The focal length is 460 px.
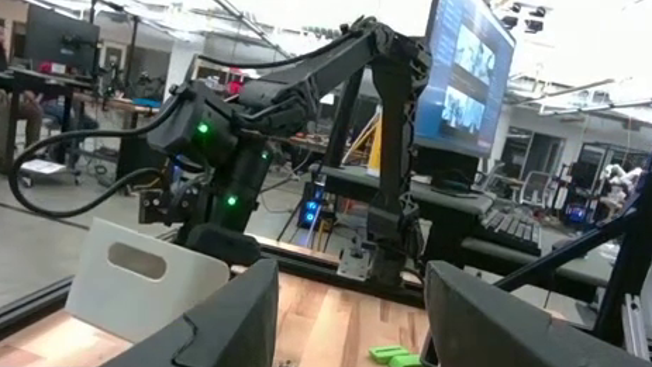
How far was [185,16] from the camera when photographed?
16.373ft

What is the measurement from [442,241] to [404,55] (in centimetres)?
64.3

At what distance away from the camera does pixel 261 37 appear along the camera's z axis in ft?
16.183

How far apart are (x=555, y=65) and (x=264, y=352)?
5.038 metres

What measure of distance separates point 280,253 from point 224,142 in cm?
41.7

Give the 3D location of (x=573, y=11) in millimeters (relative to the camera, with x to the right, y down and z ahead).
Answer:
(2299, -1596, 4329)

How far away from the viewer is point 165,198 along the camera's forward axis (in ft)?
1.488

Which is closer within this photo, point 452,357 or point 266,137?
point 452,357

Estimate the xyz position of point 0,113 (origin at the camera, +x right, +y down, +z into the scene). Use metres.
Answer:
(-2.711, -0.587, 3.682)

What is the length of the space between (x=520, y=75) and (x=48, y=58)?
4.332 metres

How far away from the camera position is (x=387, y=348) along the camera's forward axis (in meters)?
0.583

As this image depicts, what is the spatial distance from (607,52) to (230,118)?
4.865m

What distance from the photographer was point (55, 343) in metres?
0.448

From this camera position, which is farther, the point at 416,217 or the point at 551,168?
the point at 551,168

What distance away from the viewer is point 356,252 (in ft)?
2.748

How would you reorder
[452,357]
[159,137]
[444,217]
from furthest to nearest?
[444,217] → [159,137] → [452,357]

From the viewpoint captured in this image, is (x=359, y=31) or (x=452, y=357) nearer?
(x=452, y=357)

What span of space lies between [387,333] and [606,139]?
4702 millimetres

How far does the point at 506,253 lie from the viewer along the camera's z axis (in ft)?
3.578

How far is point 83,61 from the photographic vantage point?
402.2 cm

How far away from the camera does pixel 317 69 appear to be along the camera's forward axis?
1.672 ft

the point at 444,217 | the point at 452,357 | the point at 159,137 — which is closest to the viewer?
the point at 452,357

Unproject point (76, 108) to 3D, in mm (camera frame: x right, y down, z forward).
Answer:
(-2244, -670, 4015)
